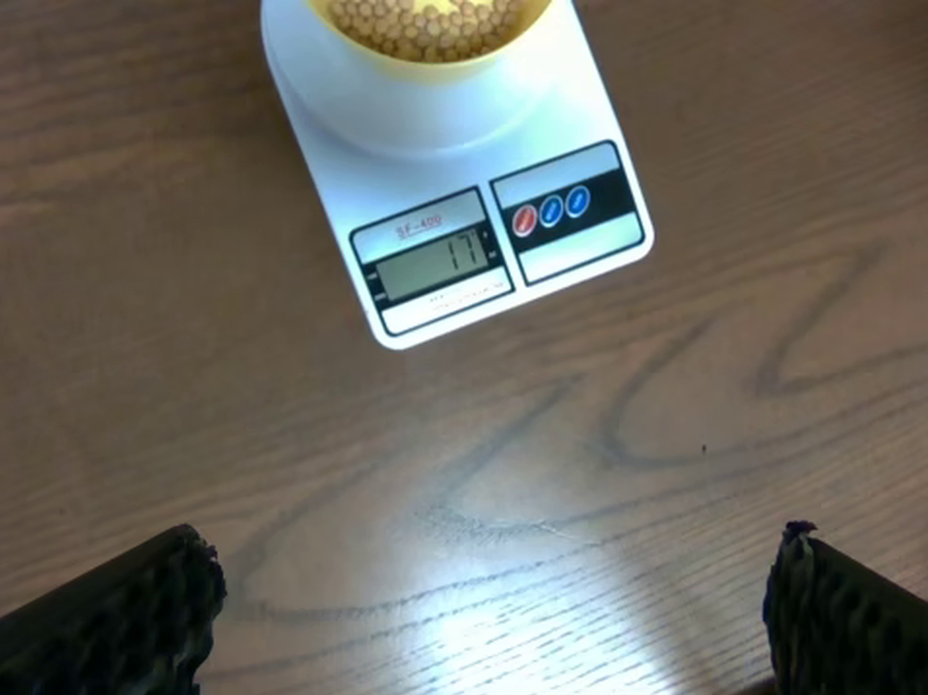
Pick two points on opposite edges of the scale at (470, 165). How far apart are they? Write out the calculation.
Physical size ~ 15.0 cm
Opposite edges: (315, 182), (598, 75)
Size in the image = sqrt((598 - 315)**2 + (182 - 75)**2) = 303 px
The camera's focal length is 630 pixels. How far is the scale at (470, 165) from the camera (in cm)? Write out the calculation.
Distance = focal length * physical size / size in the image = 630 * 15.0 / 303 = 31.2 cm
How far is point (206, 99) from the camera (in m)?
0.317
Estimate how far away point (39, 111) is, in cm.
30.9
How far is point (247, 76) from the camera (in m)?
0.320
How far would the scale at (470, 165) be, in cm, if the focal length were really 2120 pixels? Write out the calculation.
Distance = focal length * physical size / size in the image = 2120 * 15.0 / 303 = 105.0 cm
